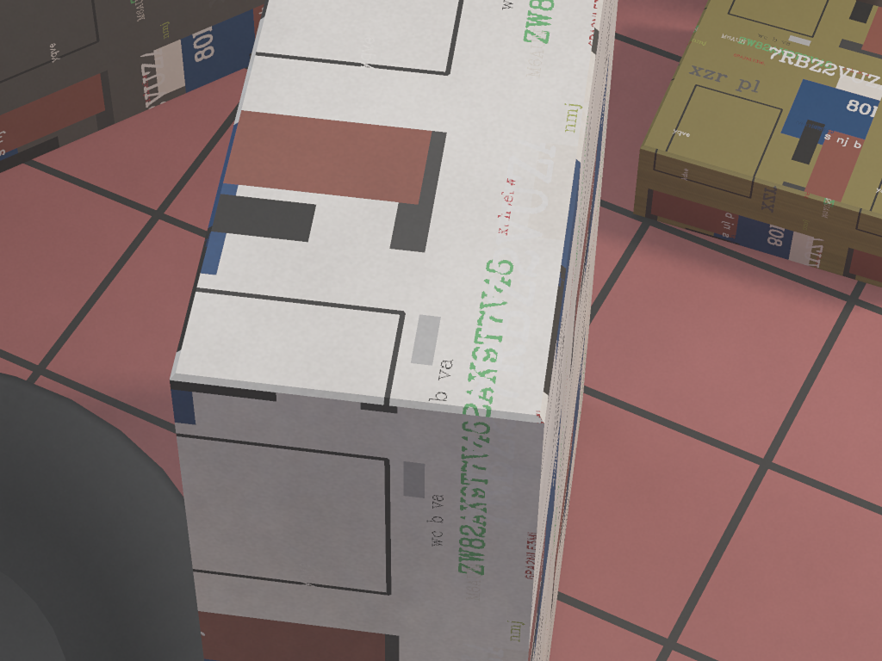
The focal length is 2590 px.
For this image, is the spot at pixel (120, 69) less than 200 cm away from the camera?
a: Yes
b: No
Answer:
a
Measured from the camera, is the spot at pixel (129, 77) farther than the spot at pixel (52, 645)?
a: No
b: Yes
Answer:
b
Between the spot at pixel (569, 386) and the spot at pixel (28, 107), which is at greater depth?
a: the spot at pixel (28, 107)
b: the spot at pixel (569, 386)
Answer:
a
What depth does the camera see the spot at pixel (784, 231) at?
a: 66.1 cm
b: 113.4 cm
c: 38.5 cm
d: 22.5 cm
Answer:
a
